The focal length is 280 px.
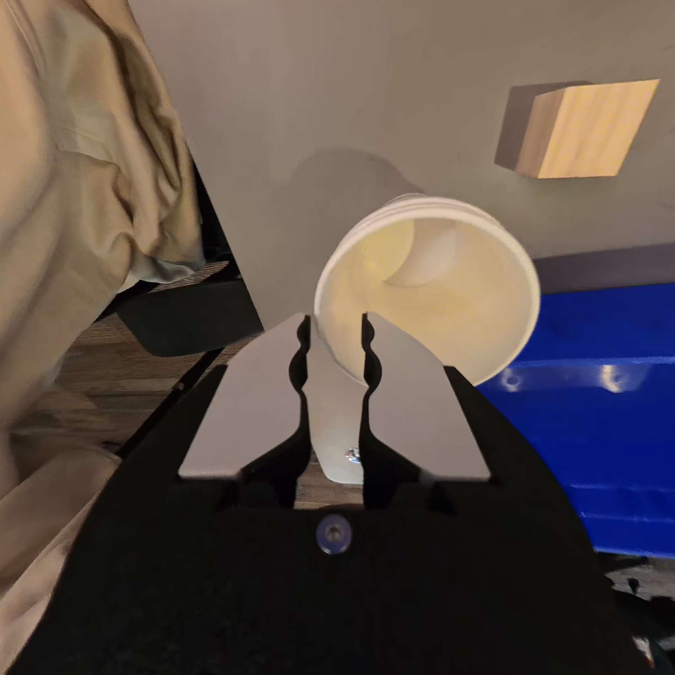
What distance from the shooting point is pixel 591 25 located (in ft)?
0.487

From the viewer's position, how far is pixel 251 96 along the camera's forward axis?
19.0 cm

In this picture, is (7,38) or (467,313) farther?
(7,38)

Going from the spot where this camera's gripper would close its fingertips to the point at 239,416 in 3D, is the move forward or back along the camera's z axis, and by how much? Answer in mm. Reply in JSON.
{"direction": "back", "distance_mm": 68}

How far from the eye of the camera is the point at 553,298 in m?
0.221

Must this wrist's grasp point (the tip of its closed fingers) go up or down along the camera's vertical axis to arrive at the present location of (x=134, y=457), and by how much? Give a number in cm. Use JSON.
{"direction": "down", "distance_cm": 3.7}

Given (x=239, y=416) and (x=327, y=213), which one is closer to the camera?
(x=239, y=416)

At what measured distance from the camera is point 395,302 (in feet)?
0.636

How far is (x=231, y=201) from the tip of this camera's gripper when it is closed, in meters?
0.160

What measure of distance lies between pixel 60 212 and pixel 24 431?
238mm

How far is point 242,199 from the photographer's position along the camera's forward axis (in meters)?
0.229

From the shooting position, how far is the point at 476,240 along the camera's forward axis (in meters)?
0.146

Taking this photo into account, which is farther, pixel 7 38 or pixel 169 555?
pixel 7 38

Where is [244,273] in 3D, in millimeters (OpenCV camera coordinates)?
(-88, -61, 267)

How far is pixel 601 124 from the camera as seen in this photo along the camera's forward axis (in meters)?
0.142

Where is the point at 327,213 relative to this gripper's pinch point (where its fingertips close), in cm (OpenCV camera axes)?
(-0.7, -8.9, 8.1)

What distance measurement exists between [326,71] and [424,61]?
5.9 centimetres

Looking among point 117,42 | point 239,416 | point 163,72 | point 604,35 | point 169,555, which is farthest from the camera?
point 117,42

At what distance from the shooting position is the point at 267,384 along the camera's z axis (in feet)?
0.283

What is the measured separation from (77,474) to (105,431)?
7.507 feet

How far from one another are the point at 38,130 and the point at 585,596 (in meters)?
0.398

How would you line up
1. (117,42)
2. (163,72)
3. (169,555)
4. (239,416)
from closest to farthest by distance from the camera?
(169,555), (239,416), (163,72), (117,42)

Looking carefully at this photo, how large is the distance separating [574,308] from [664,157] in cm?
9.8

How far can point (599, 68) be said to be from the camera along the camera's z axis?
0.513 feet

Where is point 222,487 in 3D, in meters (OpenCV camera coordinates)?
(-0.024, 0.032, 0.060)

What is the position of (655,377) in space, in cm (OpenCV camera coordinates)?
(28.4, 3.6, 25.3)

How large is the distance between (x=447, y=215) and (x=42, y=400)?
2.860 m
